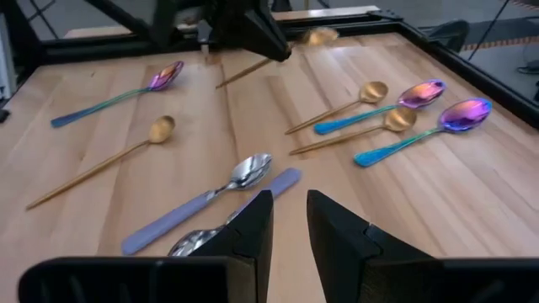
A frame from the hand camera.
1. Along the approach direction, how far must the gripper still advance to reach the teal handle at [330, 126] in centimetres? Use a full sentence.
Along the tool axis, the teal handle at [330, 126] sits beyond the tool tip by 25.7 centimetres.
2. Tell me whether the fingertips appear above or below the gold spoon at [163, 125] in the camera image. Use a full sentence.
The fingertips appear below the gold spoon at [163, 125] in the camera image.
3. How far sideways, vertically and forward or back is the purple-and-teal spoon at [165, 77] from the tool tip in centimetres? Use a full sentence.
In gripper coordinates, the offset from the fingertips to the purple-and-teal spoon at [165, 77] is 17.5 centimetres to the left, 1.6 centimetres up and 35.6 centimetres forward.
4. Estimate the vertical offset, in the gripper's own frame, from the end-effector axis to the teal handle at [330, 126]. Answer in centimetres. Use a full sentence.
The gripper's vertical error to the teal handle at [330, 126], expressed in its own frame, is 3.9 centimetres down.
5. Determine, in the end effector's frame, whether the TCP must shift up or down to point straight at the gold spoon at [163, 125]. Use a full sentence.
For pointing at the gold spoon at [163, 125], the required vertical shift in the gripper frame is down.
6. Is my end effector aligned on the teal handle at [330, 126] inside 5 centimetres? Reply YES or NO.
NO
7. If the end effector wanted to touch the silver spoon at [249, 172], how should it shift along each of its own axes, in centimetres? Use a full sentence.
The fingertips will meet the silver spoon at [249, 172] after a gripper-frame move of 3.0 centimetres to the left, 6.5 centimetres down and 16.8 centimetres forward.
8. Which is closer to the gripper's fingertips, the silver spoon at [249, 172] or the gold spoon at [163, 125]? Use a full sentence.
Considering the silver spoon at [249, 172] and the gold spoon at [163, 125], the one nearest the gripper tips turns out to be the silver spoon.
